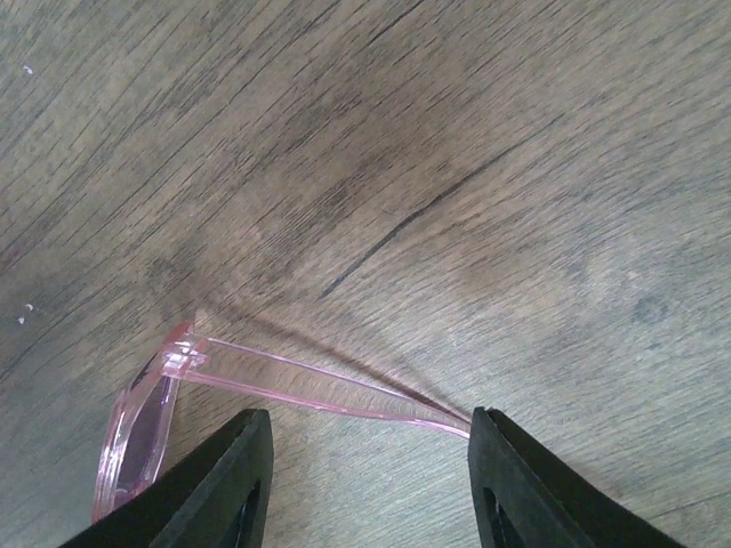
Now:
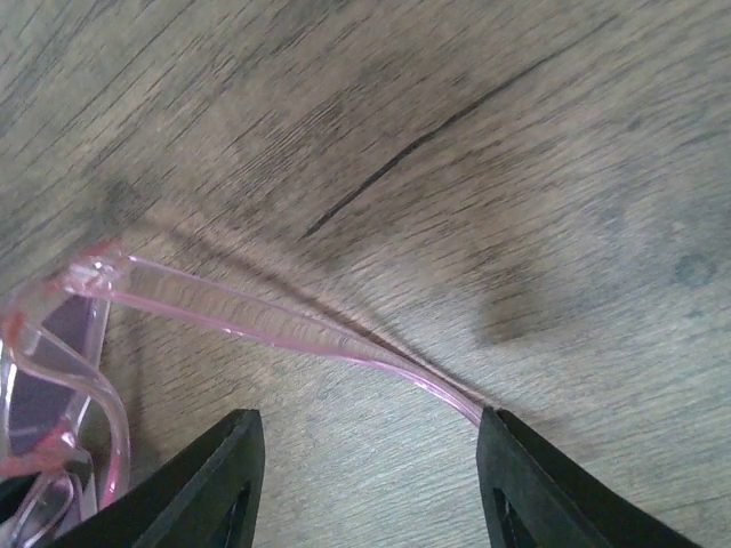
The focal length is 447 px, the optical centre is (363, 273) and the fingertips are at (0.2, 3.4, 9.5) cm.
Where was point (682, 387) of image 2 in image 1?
[652, 408]
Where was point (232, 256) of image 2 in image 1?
[258, 317]
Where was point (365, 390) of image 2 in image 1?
[379, 426]
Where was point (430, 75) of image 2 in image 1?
[417, 164]
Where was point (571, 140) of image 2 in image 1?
[538, 211]
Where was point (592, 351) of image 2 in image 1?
[573, 381]
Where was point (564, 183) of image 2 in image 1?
[535, 244]
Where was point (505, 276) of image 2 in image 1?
[493, 323]
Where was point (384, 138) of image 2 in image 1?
[383, 215]
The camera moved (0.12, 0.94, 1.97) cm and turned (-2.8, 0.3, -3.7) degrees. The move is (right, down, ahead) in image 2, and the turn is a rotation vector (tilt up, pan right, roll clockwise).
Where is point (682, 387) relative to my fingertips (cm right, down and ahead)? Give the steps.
Match in image 1: (652, 408)
Lens distortion: small
Corrected for the turn = (652, 408) rotated by (2.8, -0.3, 3.7) degrees = (636, 402)
Shift in x = 636 - 682 = -46 px
Pixels from centre = 636 - 363 = 273 px
Depth = (focal length × move right - pixels from centre × move ahead) / shift = (447 × 0.12 - 273 × 1.97) / (-46) = (53.64 - 537.81) / (-46) = -484.17 / (-46) = 10.5 cm
Right of the camera = (x - centre x) × depth / focal length = (682 - 363) × 10.5 / 447 = 7.5 cm
Down from the camera = (y - centre y) × depth / focal length = (387 - 273) × 10.5 / 447 = 2.7 cm
From the fingertips = (right, down, depth) - fingertips = (7.5, 2.7, 10.5) - (0.2, 3.4, 9.5) = (7.3, -0.7, 1.0) cm
Would the fingertips close on that exact spot? no
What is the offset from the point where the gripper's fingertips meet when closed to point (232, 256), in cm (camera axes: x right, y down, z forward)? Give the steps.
Match in image 1: (258, 317)
Lens distortion: small
Corrected for the turn = (258, 317) rotated by (2.8, -0.3, 3.7) degrees = (254, 288)
Shift in y = 288 - 256 = 32 px
Pixels from centre = 288 - 273 = 15 px
Depth = (focal length × move down - pixels from centre × move ahead) / shift = (447 × 0.94 - 15 × 1.97) / 32 = (420.18 - 29.55) / 32 = 390.63 / 32 = 12.2 cm
Right of the camera = (x - centre x) × depth / focal length = (232 - 363) × 12.2 / 447 = -3.6 cm
Down from the camera = (y - centre y) × depth / focal length = (256 - 273) × 12.2 / 447 = -0.5 cm
From the fingertips = (right, down, depth) - fingertips = (-3.6, -0.5, 12.2) - (0.2, 3.4, 9.5) = (-3.8, -3.9, 2.7) cm
Would the fingertips close on that exact spot? no
